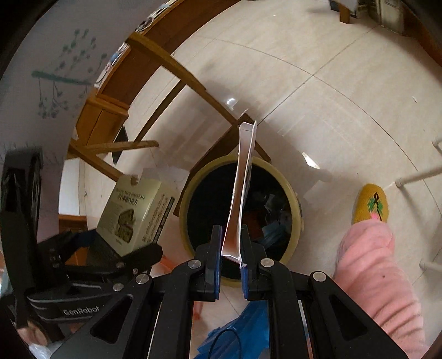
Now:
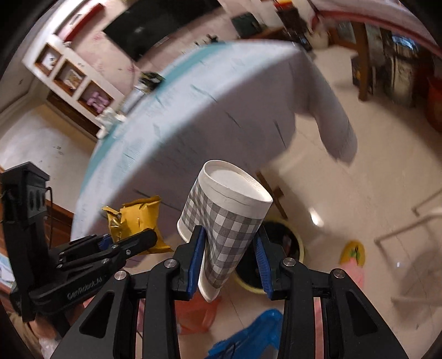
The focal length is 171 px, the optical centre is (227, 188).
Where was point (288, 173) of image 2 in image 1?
[263, 103]
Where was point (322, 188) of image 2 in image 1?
[313, 115]
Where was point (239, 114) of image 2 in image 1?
out of view
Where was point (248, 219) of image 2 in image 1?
moved
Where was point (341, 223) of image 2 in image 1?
[349, 161]
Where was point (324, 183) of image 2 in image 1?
[315, 109]
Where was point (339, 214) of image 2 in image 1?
[343, 149]
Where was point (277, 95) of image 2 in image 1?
out of view
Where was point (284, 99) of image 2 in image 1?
out of view
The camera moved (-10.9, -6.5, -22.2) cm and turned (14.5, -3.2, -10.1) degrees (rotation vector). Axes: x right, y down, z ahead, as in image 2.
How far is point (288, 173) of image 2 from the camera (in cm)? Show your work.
In image 1: (263, 103)
Lens distortion: too large to triangulate
Depth by eye: about 88.2 cm
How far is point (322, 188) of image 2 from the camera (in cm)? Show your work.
In image 1: (313, 115)
Lens distortion: too large to triangulate
Depth by eye: about 75.5 cm
